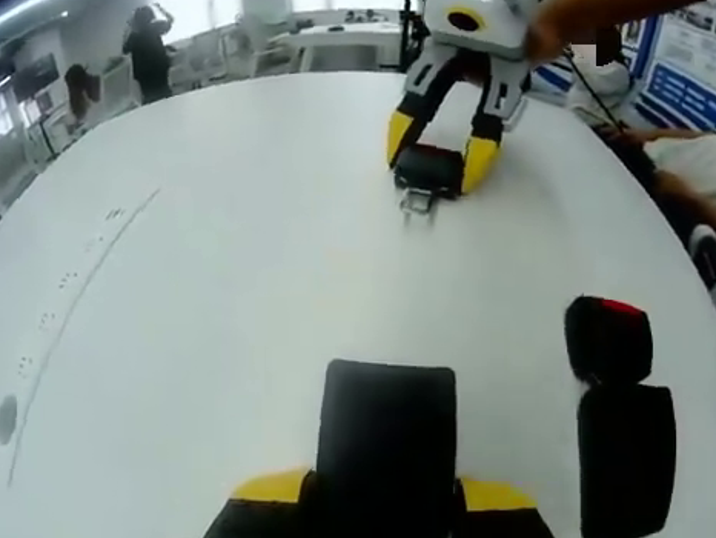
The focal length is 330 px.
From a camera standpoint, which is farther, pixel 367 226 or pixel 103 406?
pixel 367 226

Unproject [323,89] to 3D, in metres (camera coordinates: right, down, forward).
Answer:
(-0.062, -0.309, 0.496)

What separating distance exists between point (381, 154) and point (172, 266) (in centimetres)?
21.4

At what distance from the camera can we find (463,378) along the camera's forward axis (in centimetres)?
14.9

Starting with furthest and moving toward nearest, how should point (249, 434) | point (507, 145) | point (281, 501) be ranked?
point (507, 145) → point (249, 434) → point (281, 501)

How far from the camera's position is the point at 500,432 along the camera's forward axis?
0.421ft

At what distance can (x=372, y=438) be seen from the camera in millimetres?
97

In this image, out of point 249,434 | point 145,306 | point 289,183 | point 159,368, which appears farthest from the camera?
point 289,183

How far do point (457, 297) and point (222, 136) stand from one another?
35.5cm

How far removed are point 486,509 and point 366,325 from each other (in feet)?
0.378

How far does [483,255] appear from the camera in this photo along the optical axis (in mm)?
210

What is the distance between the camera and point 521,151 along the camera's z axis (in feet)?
1.112

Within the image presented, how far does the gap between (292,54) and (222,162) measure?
6.968ft

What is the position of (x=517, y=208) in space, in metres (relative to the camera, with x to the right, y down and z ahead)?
(0.134, -0.056, 0.252)

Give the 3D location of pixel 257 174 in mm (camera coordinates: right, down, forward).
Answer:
(-94, -91, 288)

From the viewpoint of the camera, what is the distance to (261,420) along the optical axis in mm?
135

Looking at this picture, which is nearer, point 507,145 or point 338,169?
point 338,169

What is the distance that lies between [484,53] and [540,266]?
18.9cm

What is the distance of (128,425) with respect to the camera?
127 millimetres

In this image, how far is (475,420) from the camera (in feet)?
0.438

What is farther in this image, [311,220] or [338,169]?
[338,169]

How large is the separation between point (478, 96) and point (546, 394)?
54.7cm

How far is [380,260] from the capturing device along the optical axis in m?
0.206
